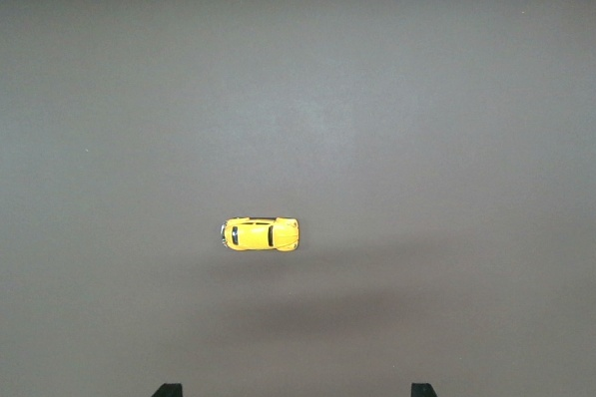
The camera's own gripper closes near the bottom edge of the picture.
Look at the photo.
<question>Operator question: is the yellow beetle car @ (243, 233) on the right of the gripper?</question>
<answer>no</answer>
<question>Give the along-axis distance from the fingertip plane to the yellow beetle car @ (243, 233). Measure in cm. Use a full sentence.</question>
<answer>The approach-axis offset between the TCP and the yellow beetle car @ (243, 233) is 37.7 cm.</answer>
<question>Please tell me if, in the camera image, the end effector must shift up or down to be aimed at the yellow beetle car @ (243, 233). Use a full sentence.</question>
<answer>To line up on the yellow beetle car @ (243, 233), the camera view shows the gripper should go up.</answer>
